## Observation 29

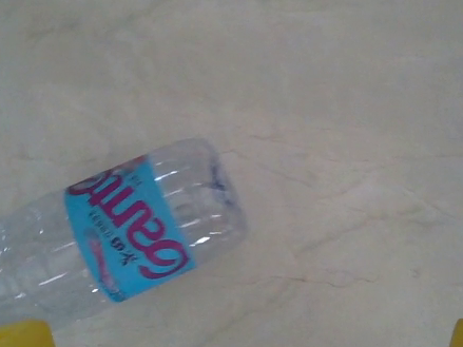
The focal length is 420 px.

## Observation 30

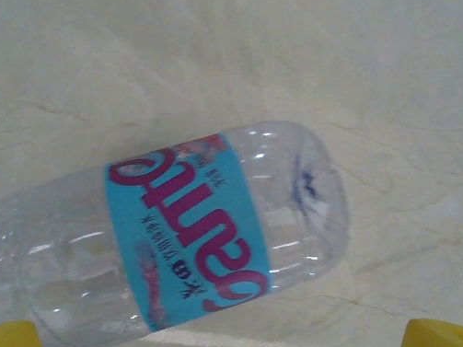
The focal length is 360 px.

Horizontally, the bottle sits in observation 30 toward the left.
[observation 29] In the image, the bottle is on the left.
